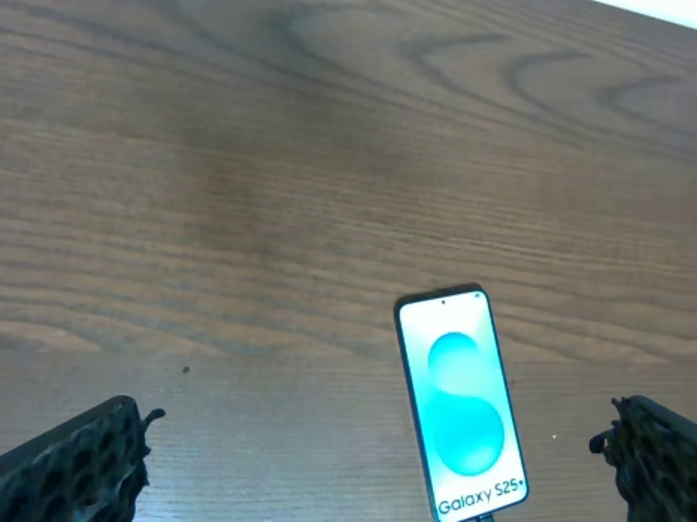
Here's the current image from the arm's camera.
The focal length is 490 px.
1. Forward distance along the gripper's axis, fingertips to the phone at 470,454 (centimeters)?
18 centimeters from the fingertips.
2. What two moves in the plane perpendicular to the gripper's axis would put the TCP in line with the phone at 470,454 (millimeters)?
You'd move 69 millimeters to the right and 207 millimeters down.
